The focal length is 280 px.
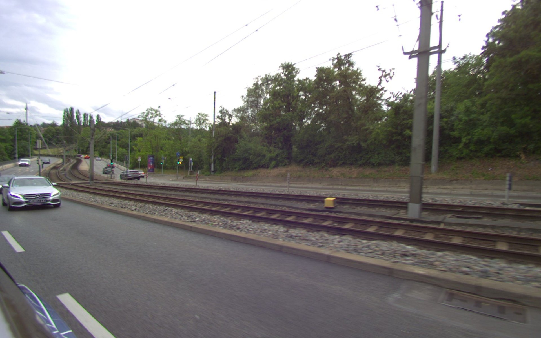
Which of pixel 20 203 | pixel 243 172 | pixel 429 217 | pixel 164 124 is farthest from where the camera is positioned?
pixel 164 124

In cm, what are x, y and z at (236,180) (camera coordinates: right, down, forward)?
(-361, 147, 3400)

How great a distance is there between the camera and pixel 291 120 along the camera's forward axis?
1164 inches

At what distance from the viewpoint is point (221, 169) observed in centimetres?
3882

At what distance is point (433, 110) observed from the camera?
2053 centimetres

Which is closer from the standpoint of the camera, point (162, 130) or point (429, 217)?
point (429, 217)

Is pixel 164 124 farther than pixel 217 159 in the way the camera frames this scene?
Yes

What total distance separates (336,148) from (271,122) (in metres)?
8.04

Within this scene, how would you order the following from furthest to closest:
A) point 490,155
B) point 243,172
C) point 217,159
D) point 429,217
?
point 217,159 → point 243,172 → point 490,155 → point 429,217

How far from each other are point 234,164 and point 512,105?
27.6m

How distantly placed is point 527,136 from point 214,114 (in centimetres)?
3280

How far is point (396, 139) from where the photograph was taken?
21476mm

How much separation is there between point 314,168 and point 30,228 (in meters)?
22.8

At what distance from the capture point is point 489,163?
1796 cm

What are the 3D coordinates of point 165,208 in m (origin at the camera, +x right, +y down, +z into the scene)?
(-4.18, 1.65, 11.68)

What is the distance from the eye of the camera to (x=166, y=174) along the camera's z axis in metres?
66.9

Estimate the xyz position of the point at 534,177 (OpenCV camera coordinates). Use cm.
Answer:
(1490, 49, 1563)

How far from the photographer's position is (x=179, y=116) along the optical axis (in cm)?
6518

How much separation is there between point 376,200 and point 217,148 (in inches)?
1123

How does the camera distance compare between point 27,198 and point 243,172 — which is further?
point 243,172

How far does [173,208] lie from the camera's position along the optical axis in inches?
456

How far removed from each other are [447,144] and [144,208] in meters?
21.2

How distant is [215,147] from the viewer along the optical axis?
3800 cm
